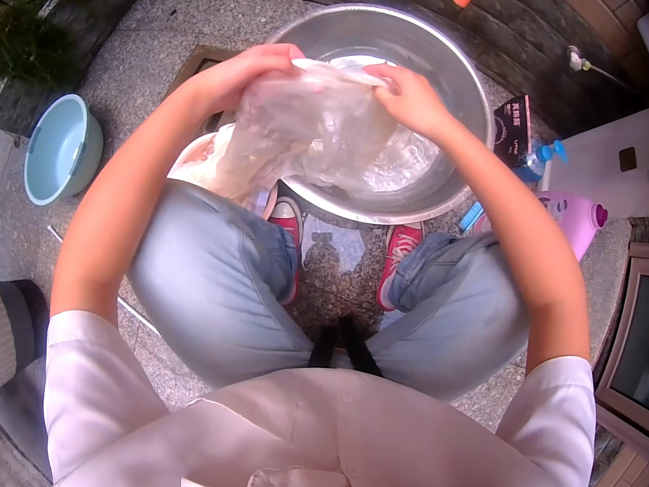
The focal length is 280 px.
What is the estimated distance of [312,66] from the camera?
10.30 inches

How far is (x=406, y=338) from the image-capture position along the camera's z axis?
0.37 meters

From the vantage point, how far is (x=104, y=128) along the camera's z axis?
633 millimetres

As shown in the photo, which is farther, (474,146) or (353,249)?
(353,249)

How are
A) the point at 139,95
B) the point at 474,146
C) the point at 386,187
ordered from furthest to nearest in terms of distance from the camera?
1. the point at 139,95
2. the point at 386,187
3. the point at 474,146

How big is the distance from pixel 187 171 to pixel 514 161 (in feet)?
2.34

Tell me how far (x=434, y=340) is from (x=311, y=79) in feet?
1.13

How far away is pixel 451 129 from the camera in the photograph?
26.3cm

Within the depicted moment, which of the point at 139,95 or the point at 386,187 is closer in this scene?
the point at 386,187

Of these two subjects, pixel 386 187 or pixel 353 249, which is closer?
pixel 386 187

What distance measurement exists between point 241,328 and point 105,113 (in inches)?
36.07

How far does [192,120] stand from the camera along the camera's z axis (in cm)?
22.3

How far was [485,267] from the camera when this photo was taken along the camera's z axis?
295 mm

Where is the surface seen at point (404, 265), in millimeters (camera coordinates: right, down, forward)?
(165, 45, 556)

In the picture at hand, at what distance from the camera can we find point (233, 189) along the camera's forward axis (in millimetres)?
504

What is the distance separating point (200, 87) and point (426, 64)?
0.61 metres

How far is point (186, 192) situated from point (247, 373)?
0.737ft

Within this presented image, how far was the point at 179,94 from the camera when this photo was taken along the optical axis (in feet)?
0.68

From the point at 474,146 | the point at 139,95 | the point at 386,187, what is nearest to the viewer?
the point at 474,146

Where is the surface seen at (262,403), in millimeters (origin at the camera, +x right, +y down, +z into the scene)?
(-51, 137, 205)

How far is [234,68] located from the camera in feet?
0.70

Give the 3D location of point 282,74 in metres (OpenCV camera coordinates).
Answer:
(-0.039, -0.172, 0.243)

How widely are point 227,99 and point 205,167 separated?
0.30 m
